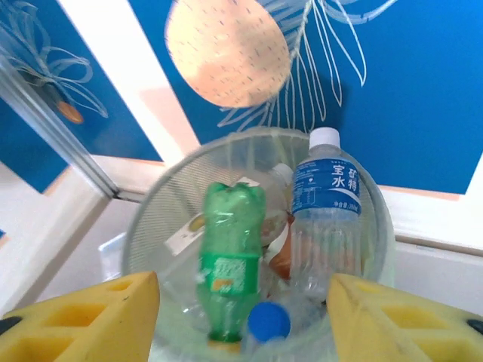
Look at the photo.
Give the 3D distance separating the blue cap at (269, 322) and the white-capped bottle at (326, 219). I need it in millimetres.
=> 94 mm
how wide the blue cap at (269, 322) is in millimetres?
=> 32 mm
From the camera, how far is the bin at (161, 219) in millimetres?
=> 354 mm
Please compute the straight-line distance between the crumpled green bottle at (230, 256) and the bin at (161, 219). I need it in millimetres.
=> 134 mm
